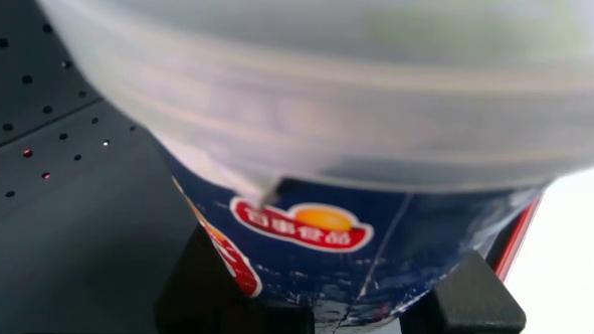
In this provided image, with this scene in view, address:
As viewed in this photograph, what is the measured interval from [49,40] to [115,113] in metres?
0.073

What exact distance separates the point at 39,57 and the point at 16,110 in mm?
39

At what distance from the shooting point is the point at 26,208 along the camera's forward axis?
0.249 metres

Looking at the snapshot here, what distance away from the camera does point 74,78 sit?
0.233 meters

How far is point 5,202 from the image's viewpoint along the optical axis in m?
0.237

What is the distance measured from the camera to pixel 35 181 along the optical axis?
0.810 feet

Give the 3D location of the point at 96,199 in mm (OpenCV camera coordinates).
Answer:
(-169, 28, 273)

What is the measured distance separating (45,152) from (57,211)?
50mm

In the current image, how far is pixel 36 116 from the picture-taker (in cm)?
22.5

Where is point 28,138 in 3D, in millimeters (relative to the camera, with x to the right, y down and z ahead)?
(-191, -20, 228)

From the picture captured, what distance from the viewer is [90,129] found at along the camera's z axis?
10.28 inches

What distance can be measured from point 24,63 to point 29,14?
0.031 meters

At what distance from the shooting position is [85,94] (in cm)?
24.5

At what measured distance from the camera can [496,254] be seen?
0.268 metres

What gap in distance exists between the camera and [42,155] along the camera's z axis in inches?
9.52

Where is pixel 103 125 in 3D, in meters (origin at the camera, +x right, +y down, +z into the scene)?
(-0.161, -0.035, 0.268)

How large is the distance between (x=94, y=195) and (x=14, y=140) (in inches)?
2.81
